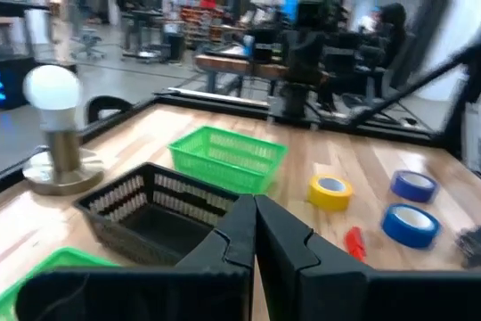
Does the yellow tape roll fit in 3 in of space side to side?
[1] Yes [2] No
Answer: [1]
Which is closest to the camera between the black basket and the yellow tape roll?
[1] the yellow tape roll [2] the black basket
Answer: [2]
Can you estimate how far the yellow tape roll at pixel [329, 188] is from the black basket at pixel [152, 213]?
[1] 46.9 in [2] 4.8 in [3] 22.0 in [4] 10.3 in
Answer: [4]
